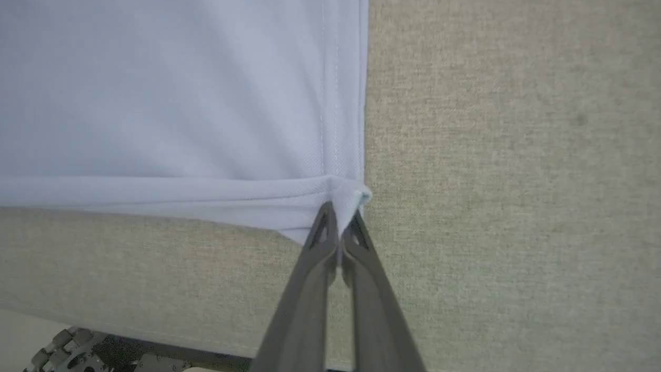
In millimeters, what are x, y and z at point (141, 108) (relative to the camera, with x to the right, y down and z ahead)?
(-97, -40, 131)

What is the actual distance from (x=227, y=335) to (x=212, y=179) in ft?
0.250

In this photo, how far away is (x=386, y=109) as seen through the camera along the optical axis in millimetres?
115

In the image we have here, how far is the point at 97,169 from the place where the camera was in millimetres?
131

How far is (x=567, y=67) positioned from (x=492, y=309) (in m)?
0.106

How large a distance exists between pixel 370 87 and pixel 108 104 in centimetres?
13.7

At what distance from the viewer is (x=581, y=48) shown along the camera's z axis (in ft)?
0.343

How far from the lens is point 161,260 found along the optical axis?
13.2cm

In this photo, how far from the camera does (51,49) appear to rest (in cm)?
14.0

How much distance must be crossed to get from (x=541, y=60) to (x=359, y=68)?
0.076m

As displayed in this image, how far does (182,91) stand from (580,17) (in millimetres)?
185

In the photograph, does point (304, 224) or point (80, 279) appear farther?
point (80, 279)

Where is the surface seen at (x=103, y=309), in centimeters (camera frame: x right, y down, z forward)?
(-12.4, 6.8, 13.7)

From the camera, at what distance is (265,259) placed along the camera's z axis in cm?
12.2

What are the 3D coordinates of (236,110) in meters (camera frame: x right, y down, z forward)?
(-0.044, -0.036, 0.123)

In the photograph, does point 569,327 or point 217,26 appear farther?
point 217,26

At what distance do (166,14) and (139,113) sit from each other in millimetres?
53

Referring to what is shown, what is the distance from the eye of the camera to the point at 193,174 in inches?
4.90

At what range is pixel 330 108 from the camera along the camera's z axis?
0.114 meters

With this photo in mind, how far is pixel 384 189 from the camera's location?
0.372ft
